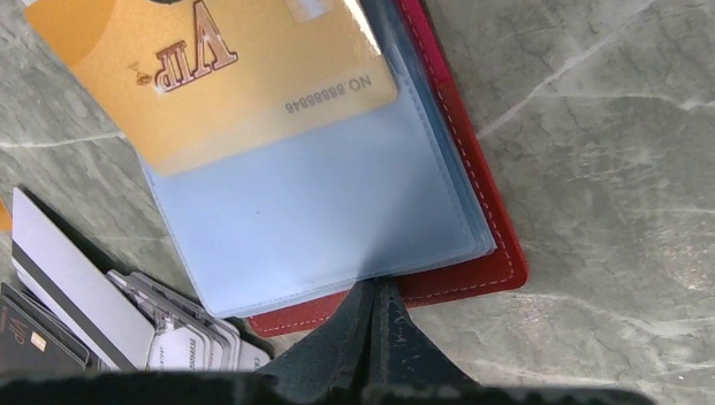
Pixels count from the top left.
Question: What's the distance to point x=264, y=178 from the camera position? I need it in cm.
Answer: 13.8cm.

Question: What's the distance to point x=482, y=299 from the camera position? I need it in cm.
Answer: 14.1cm.

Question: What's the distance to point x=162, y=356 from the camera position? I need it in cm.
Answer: 20.7cm.

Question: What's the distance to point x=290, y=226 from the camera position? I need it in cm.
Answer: 14.1cm.

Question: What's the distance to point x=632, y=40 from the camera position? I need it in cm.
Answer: 9.9cm.

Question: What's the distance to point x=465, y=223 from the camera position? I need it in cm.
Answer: 11.9cm.

